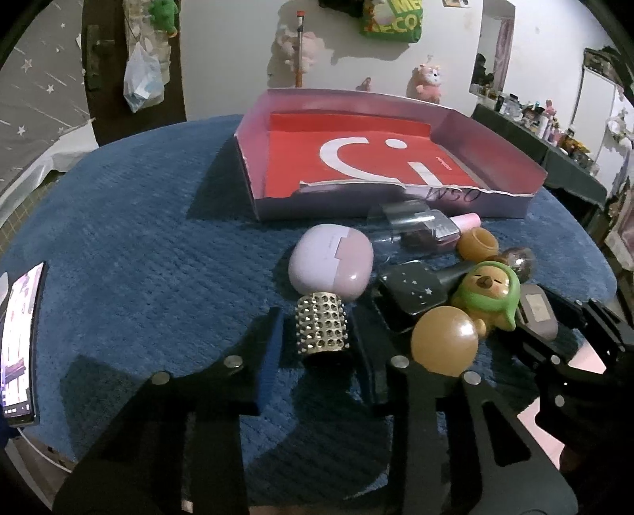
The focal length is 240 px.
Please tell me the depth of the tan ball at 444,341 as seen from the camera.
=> about 3.9 in
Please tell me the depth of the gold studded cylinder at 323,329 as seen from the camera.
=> about 4.2 in
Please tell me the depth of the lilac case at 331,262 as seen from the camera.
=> about 5.0 in
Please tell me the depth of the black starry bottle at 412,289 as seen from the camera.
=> about 4.8 in
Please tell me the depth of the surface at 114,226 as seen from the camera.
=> about 6.8 in
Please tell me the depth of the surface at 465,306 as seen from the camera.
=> about 4.5 in
